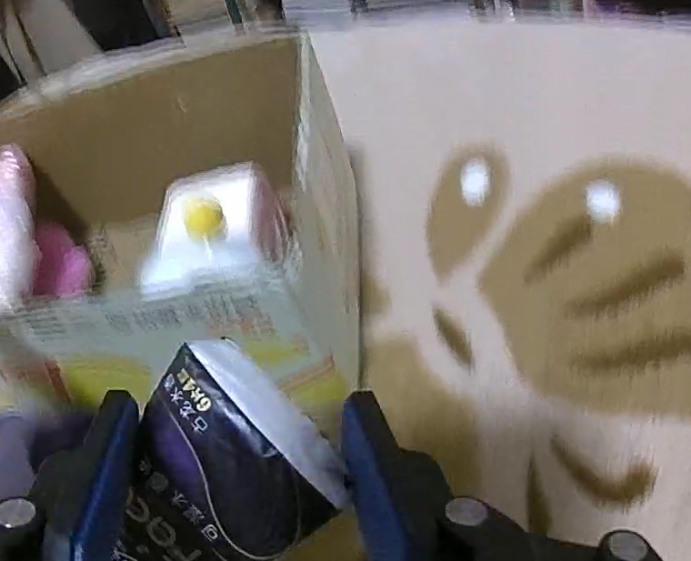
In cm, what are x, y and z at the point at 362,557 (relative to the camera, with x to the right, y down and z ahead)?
(1.1, 11.3, 21.0)

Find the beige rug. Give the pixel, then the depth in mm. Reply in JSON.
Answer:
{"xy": [650, 477], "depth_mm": 198}

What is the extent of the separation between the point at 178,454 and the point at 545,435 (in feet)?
0.558

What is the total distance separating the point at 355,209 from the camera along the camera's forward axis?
1.005 feet

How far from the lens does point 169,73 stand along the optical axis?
259 millimetres

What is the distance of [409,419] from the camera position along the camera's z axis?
24.1cm

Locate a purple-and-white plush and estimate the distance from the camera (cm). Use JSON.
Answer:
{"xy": [10, 455], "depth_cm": 21.9}

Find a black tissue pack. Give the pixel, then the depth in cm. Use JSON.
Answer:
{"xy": [232, 487], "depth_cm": 10.2}

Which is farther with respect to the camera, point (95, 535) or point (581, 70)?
point (581, 70)

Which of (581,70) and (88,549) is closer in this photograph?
(88,549)

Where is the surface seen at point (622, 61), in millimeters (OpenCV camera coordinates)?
(212, -156, 358)

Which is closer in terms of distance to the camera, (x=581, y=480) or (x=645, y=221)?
(x=581, y=480)

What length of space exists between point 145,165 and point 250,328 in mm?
168

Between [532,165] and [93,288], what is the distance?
275 millimetres

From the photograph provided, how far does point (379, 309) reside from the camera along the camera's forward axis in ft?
0.911

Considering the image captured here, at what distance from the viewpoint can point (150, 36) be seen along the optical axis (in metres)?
1.125

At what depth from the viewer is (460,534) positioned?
2.98 inches

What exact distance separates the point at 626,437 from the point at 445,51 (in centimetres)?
31.2

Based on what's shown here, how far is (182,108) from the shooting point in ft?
0.903

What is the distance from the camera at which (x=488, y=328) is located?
0.258 meters
